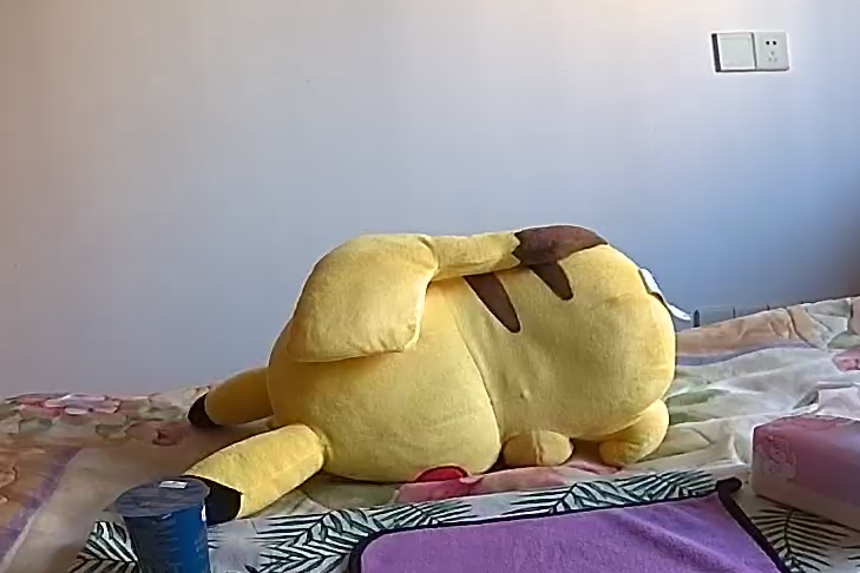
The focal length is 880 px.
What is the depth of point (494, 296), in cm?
81.1
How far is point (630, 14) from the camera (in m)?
1.664
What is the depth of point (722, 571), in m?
0.532
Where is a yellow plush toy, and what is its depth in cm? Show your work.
Pixel: (420, 356)
Edges: (409, 236), (441, 467)
Span in pixels = sqrt((441 - 409)**2 + (467 - 236)**2) = 233 px
True span ~ 21.3 cm
Distance = focal length * true span / span in pixels = 880 * 21.3 / 233 = 80.4 cm
